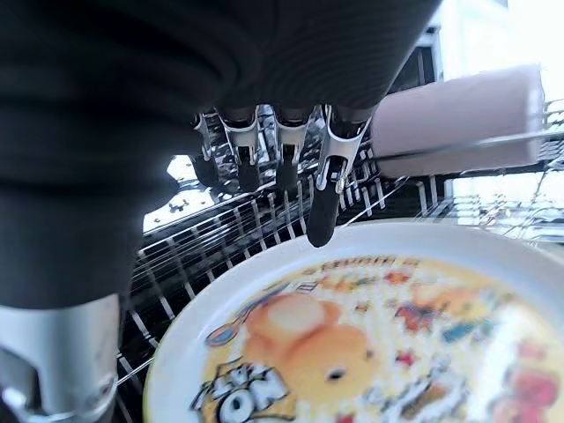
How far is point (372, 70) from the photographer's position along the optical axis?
0.07 m

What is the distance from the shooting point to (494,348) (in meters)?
0.12

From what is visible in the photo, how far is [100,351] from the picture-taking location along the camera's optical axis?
75 mm

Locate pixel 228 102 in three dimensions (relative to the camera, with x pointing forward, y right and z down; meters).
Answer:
(0.081, -0.012, -0.037)

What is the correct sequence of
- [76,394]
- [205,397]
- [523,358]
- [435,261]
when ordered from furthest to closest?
1. [435,261]
2. [205,397]
3. [523,358]
4. [76,394]

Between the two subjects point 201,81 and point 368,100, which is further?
point 368,100

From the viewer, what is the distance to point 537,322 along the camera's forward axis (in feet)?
0.42

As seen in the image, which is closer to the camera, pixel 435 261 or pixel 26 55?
pixel 26 55

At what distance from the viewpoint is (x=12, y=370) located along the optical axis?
7.2 centimetres

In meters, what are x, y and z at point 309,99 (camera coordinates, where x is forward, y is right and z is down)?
(0.080, 0.012, -0.037)

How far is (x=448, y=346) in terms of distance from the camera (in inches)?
5.12

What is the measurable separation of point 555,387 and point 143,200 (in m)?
0.17

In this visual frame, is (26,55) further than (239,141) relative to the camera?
No

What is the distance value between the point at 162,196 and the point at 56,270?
2.7 cm

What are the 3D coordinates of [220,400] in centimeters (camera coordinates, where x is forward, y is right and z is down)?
(14.3, -2.5, 8.9)

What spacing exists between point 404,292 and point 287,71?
0.15 metres

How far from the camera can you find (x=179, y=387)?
153mm

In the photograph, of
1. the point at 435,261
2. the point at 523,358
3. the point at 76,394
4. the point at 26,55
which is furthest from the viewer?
the point at 435,261

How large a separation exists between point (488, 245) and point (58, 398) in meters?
0.21

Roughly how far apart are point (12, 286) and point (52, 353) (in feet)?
0.07

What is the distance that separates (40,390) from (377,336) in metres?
0.14

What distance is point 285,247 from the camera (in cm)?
22.3

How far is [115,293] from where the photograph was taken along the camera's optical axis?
0.237 ft
